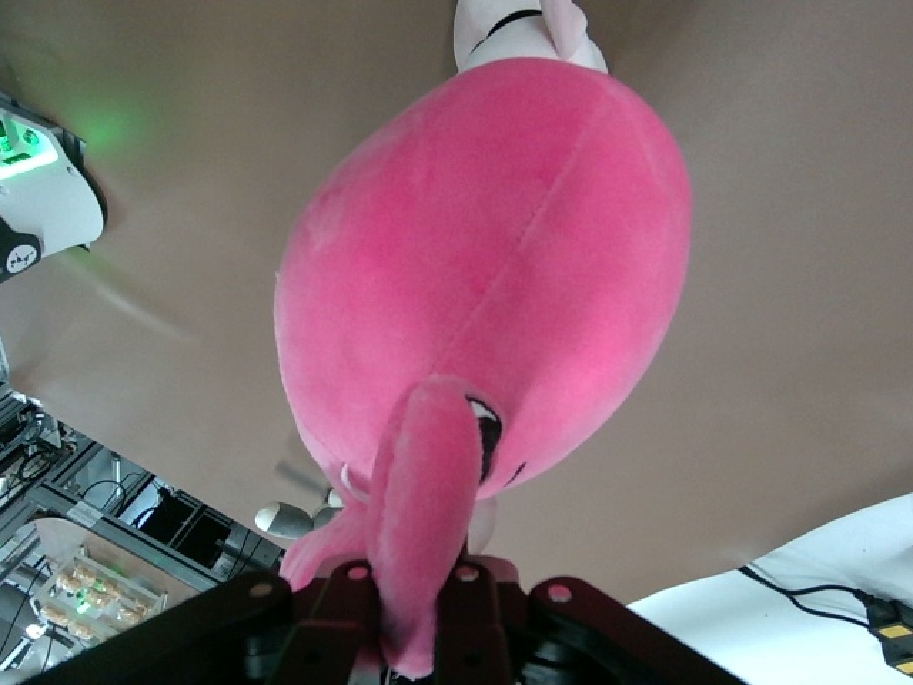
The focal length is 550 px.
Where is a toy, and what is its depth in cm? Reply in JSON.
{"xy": [484, 271], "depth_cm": 14.3}
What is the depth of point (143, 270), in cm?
72.2
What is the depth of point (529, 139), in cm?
15.5
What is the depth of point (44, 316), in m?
0.889
